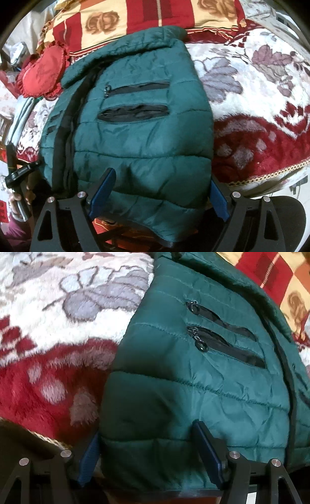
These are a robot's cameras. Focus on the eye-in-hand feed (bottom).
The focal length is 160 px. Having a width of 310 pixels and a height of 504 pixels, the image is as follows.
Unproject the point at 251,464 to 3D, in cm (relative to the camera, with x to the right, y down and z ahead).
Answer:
(5.4, 4.7, 6.4)

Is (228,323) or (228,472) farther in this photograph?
(228,323)

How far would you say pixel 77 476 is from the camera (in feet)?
0.182

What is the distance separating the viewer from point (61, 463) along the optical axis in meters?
0.058

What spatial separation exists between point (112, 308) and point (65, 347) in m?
0.060

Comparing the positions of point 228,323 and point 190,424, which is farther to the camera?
point 228,323

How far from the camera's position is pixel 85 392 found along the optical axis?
11.2cm

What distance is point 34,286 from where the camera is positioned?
0.445 feet

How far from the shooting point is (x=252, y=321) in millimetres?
197

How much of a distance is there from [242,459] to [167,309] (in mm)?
130

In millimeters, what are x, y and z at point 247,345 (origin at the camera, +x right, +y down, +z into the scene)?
(111, -40, 160)

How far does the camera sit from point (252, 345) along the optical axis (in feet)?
0.538

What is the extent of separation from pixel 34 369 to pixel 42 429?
0.168ft

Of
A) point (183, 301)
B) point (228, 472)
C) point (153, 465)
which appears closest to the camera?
point (228, 472)

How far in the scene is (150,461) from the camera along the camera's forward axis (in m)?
0.089

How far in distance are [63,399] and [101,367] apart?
4.0cm

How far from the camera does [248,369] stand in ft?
0.458

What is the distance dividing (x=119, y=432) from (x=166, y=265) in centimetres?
22.5

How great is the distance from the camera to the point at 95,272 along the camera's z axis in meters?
0.172

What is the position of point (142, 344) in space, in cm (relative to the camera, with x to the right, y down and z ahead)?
(-0.9, -2.5, 11.2)

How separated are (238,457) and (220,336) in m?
0.120

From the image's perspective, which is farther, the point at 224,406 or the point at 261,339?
the point at 261,339

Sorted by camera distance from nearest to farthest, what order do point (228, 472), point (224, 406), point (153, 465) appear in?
point (228, 472)
point (153, 465)
point (224, 406)
